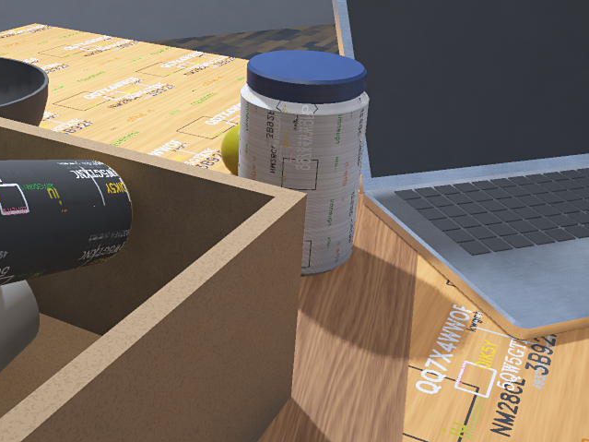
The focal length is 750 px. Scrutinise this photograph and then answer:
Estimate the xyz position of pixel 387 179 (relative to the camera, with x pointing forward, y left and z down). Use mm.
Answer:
(632, -78, -35)

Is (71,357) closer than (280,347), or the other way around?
(280,347)

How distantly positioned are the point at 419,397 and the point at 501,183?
29.7 cm

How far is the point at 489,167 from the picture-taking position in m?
0.67

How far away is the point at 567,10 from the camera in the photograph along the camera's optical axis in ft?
2.34

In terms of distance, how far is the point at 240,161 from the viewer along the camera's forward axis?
1.647ft

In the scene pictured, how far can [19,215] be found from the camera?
29.0cm

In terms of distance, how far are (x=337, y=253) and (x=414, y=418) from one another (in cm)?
14.8

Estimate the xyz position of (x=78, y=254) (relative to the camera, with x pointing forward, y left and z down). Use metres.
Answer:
(0.335, 0.098, 0.015)

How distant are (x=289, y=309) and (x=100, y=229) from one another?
99mm

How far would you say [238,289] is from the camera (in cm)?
30.2

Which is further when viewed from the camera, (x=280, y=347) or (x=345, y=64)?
(x=345, y=64)

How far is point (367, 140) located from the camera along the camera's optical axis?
62.7 cm

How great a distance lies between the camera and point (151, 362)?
25.0 cm

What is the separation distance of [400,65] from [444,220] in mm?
149

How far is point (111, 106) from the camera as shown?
81.5 cm
